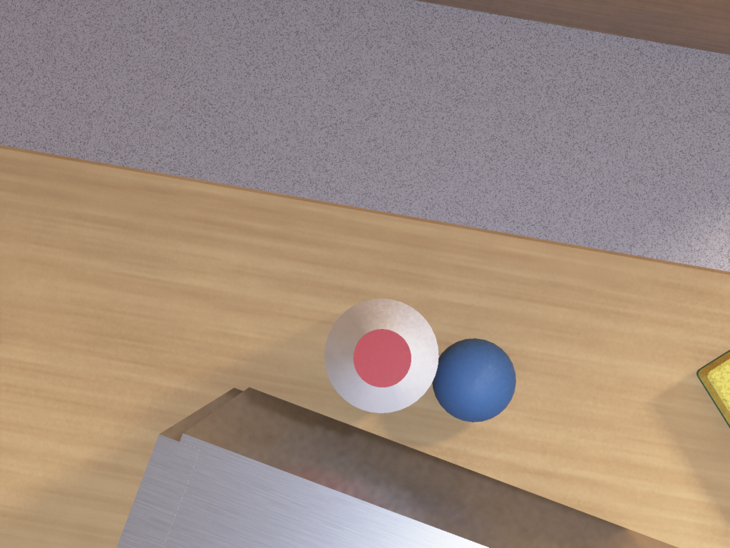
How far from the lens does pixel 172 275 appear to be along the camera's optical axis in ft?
3.542

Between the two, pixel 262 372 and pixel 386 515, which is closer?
pixel 386 515

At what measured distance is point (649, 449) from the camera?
107.8 cm

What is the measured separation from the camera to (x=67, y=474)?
1.077 meters

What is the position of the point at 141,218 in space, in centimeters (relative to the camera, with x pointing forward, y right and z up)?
(108.0, -13.6, 3.4)

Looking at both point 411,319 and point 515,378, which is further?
point 515,378

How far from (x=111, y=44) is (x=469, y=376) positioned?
94.7cm

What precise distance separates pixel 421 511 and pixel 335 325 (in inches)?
9.99

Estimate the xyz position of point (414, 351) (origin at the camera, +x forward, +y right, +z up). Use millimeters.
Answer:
(941, 26, -41)

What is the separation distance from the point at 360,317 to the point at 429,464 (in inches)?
3.96

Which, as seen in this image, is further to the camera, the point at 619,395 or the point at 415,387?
the point at 619,395

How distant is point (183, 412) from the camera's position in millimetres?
1078

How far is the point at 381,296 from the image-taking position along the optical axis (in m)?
1.079

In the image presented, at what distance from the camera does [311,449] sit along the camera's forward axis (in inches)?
32.14

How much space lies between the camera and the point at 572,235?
1.863m

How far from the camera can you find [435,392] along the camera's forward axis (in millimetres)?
1049

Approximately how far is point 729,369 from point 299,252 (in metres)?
0.266

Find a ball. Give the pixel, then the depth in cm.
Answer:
(474, 380), 102.9 cm
